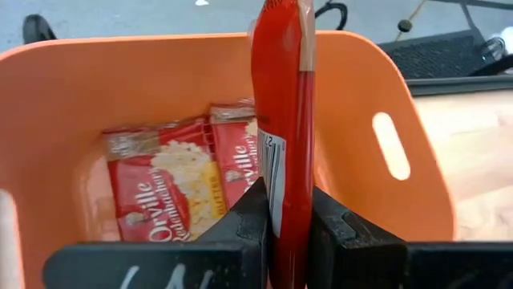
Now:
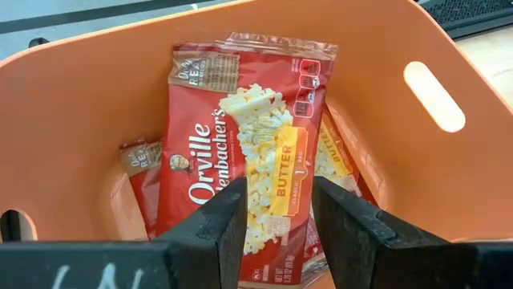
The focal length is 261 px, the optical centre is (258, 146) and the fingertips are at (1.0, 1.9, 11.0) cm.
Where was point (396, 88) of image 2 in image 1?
[364, 130]
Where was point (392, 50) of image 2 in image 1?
[367, 98]
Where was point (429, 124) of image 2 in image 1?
[383, 167]
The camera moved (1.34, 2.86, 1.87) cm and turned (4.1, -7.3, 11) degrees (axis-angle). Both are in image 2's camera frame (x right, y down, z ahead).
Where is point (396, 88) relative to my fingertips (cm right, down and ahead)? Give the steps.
Same point in image 1: (364, 130)
Lens distortion: small
With the camera's turn undone = (364, 130) rotated by (-4.1, 7.3, -11) degrees = (401, 124)
Disparity in y = 124 - 88 = 36 px
Pixels from centre = 124 - 146 = -22 px
Depth = (focal length · move down - pixels from centre · move ahead) / disparity = (261 · 2.86 - (-22) · 1.87) / 36 = (746.46 - (-41.14)) / 36 = 787.6 / 36 = 21.9 cm
Right of the camera = (x - centre x) · depth / focal length = (396 - 258) · 21.9 / 261 = 11.6 cm
Down from the camera = (y - centre y) · depth / focal length = (88 - 146) · 21.9 / 261 = -4.9 cm
Offset = (right, down, depth) - fingertips = (11.6, -4.9, 21.9) - (1.0, 1.9, 11.0) = (10.6, -6.8, 10.9) cm
Between the fingers? no
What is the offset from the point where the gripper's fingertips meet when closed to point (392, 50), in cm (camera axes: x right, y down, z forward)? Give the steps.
Same point in image 1: (367, 98)
Lens distortion: small
With the camera's turn undone = (367, 98) rotated by (-4.1, 7.3, -11) degrees = (396, 91)
Disparity in y = 91 - 50 = 41 px
Pixels from centre = 91 - 146 = -55 px
Depth = (focal length · move down - pixels from centre · move ahead) / disparity = (261 · 2.86 - (-55) · 1.87) / 41 = (746.46 - (-102.85)) / 41 = 849.31 / 41 = 20.7 cm
Right of the camera ≈ 10.8 cm
Down from the camera ≈ -7.7 cm
Offset = (right, down, depth) - fingertips = (10.8, -7.7, 20.7) - (1.0, 1.9, 11.0) = (9.8, -9.6, 9.7) cm
Between the fingers? no
